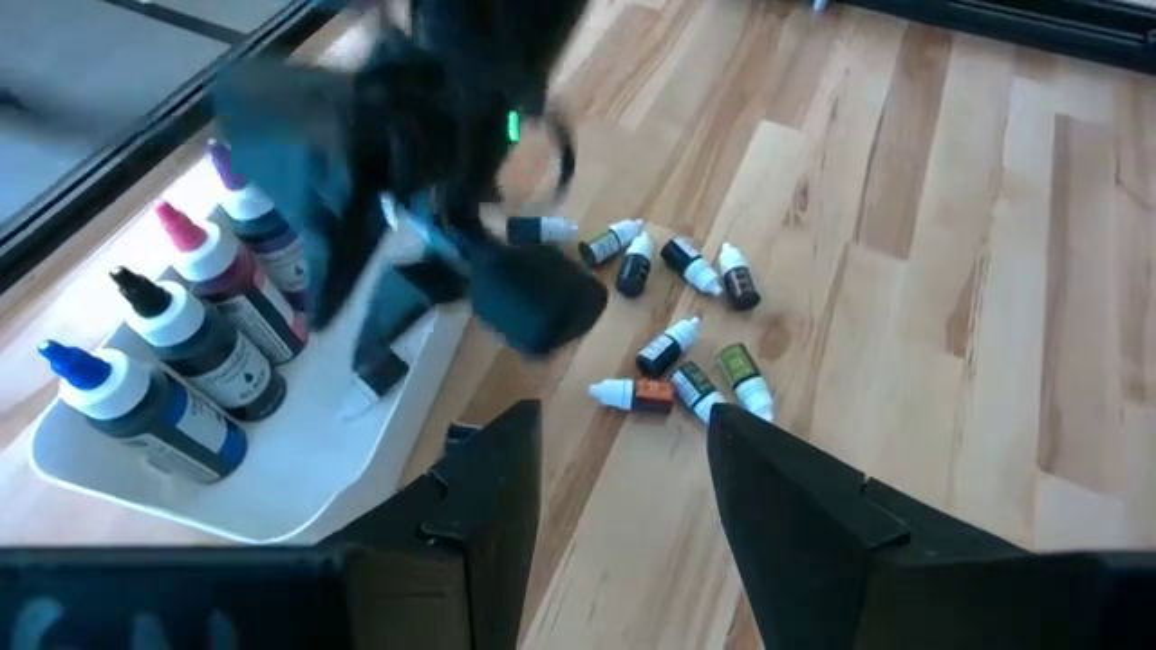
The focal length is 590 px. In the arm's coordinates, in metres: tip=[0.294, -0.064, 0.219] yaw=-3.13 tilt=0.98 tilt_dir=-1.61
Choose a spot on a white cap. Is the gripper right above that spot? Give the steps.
White cap: at (167, 331)
Going straight down, the gripper lands at: (575, 629)
Offset right in the picture ≈ -0.190 m
Offset up in the picture ≈ 0.104 m
Picture right, in the arm's axes = (cos(yaw), sin(yaw)) = (cos(-3.13), sin(-3.13)) = (-1.000, -0.012)
Picture up, in the arm's axes = (-sin(yaw), cos(yaw)) = (0.012, -1.000)
Move = offset right × picture right + offset up × picture up = -0.190 × (-1.000, -0.012) + 0.104 × (0.012, -1.000) = (0.191, -0.102) m
Goal = tip + move = (0.294, -0.064) + (0.191, -0.102) = (0.485, -0.166) m
Length of the move = √(0.191² + (-0.102)²) = 0.217 m
Lined up (within 0.02 m)? 0.217 ≥ 0.02, so no
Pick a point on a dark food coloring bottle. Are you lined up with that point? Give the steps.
Dark food coloring bottle: at (199, 343)
Going straight down, the gripper lands at: (575, 629)
Offset right in the picture ≈ -0.182 m
Offset up in the picture ≈ 0.106 m
Picture right, in the arm's axes = (cos(yaw), sin(yaw)) = (cos(-3.13), sin(-3.13)) = (-1.000, -0.012)
Picture up, in the arm's axes = (-sin(yaw), cos(yaw)) = (0.012, -1.000)
Move = offset right × picture right + offset up × picture up = -0.182 × (-1.000, -0.012) + 0.106 × (0.012, -1.000) = (0.183, -0.104) m
Goal = tip + move = (0.294, -0.064) + (0.183, -0.104) = (0.477, -0.168) m
Length of the move = √(0.183² + (-0.104)²) = 0.210 m
Lined up (within 0.02 m)? 0.210 ≥ 0.02, so no
